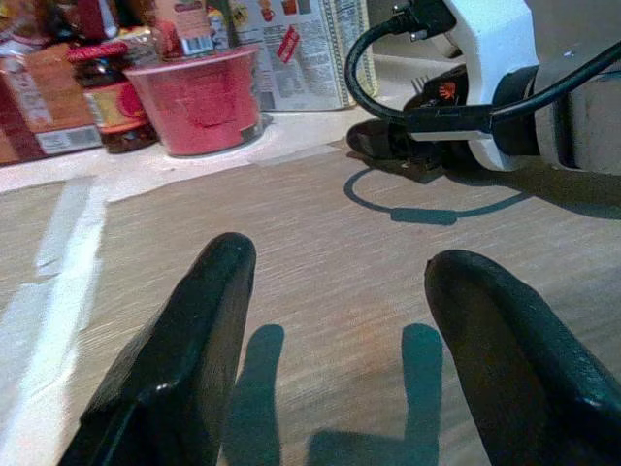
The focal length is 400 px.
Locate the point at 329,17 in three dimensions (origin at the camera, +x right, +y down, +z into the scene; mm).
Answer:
(17, -220, 402)

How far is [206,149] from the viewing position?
37.8 centimetres

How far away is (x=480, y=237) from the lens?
0.627 ft

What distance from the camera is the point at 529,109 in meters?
0.16

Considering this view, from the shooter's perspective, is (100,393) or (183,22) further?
(183,22)

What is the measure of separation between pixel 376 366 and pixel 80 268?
178 mm

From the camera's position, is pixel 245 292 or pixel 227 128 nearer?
pixel 245 292

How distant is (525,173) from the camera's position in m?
0.24

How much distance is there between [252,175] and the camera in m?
0.31

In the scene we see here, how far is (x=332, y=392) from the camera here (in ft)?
0.43

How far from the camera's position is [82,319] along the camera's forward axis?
178mm

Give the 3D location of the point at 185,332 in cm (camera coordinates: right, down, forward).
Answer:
(-2.1, 1.7, 6.5)

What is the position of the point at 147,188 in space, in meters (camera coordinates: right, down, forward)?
(-0.137, -0.035, 0.320)

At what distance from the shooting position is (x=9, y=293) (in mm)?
208

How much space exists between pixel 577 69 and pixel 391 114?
75mm

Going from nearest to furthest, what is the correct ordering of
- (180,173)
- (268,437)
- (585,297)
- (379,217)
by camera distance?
(268,437) < (585,297) < (379,217) < (180,173)

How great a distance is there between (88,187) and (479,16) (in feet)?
1.08

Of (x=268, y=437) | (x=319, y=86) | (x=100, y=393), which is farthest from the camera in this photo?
(x=319, y=86)

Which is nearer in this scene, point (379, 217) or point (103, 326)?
point (103, 326)

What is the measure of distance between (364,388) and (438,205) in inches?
5.04

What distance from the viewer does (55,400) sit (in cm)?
13.9

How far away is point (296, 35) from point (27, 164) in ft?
1.14

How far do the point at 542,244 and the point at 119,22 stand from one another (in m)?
0.48
